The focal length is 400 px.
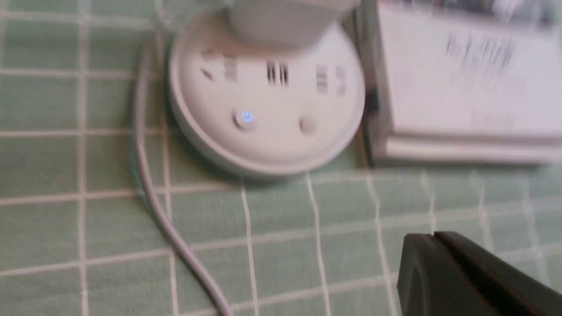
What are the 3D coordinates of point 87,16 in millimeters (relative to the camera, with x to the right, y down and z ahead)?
(-131, -98, 267)

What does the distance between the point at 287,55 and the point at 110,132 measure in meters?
0.126

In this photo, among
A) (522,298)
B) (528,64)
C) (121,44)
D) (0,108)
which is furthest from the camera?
(528,64)

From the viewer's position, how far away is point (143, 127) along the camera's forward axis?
0.849ft

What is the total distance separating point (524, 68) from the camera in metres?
0.341

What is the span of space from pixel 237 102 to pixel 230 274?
0.360 feet

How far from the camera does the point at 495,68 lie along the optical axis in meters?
0.327

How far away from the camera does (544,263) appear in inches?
13.31

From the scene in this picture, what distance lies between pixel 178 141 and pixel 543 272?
0.317 m

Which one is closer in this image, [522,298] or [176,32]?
[522,298]

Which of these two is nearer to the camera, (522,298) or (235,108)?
(522,298)

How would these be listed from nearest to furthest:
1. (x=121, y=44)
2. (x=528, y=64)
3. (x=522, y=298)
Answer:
(x=522, y=298)
(x=121, y=44)
(x=528, y=64)

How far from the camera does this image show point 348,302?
276mm

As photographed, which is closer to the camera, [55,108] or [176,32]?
[55,108]

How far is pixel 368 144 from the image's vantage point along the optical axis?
307 mm

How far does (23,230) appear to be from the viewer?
0.737ft

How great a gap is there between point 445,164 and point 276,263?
0.545ft

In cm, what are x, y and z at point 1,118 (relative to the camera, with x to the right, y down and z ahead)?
(-16.6, -2.6, 23.5)

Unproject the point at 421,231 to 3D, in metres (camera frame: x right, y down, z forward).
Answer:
(0.107, 0.053, 0.307)

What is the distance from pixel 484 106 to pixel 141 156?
0.256m

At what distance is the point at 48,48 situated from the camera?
0.832ft

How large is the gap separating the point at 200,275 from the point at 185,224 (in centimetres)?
3.3

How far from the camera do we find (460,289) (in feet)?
0.291
